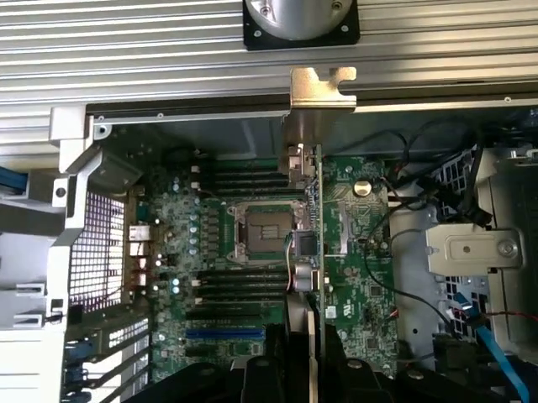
1. What's the actual width across the silver bracket seen at (462, 249)? Give it in centimeters. No need to be exact. Use a full sentence.
The real width of the silver bracket seen at (462, 249) is roughly 5 cm.
2. Pick the nearer of the motherboard seen at (232, 231) and the silver bracket seen at (462, 249). Use a full sentence.
The nearer to the camera, of the motherboard seen at (232, 231) and the silver bracket seen at (462, 249), is the silver bracket.
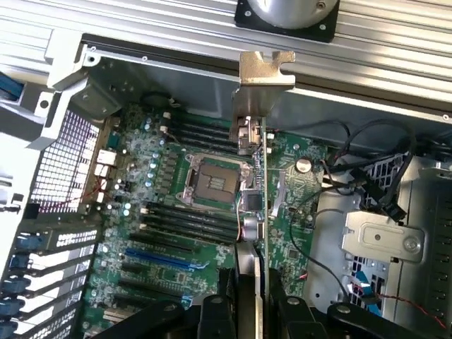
3. Pick the nearer of the silver bracket seen at (372, 236) and the motherboard. Use a full sentence.
The nearer to the camera, of the silver bracket seen at (372, 236) and the motherboard, is the silver bracket.
